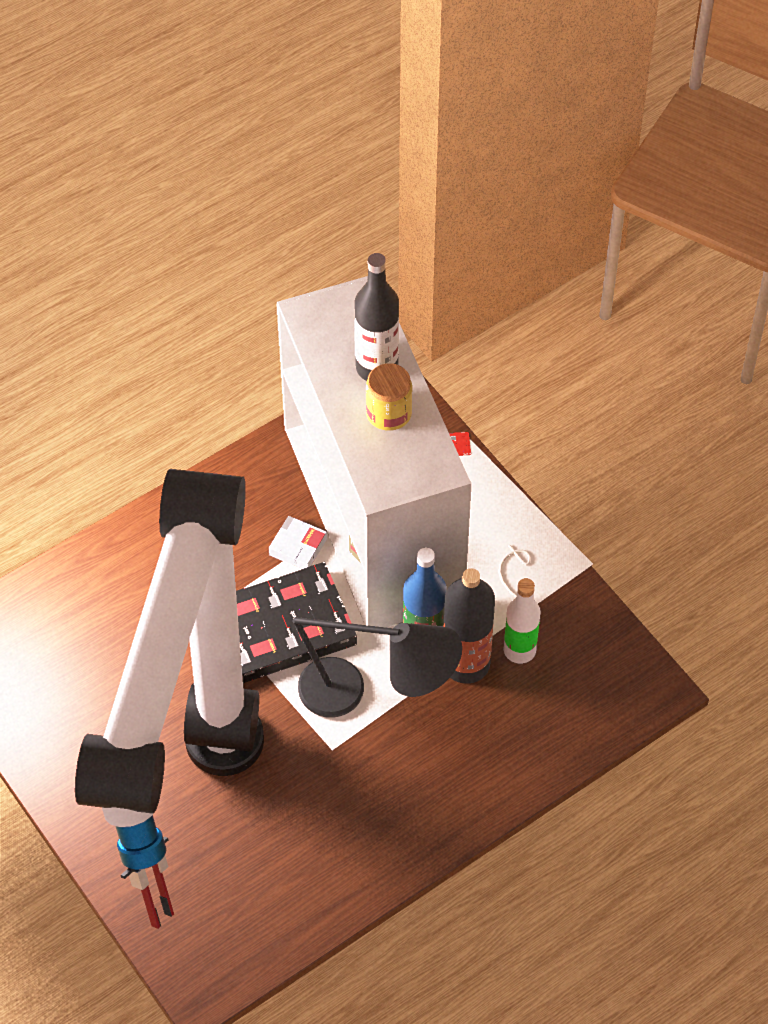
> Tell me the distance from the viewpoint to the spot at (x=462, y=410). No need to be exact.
About 568 centimeters
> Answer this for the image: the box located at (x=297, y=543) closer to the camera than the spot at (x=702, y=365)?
Yes
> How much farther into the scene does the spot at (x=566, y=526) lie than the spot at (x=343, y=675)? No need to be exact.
About 117 centimeters
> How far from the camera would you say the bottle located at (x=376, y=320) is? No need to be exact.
About 404 centimeters
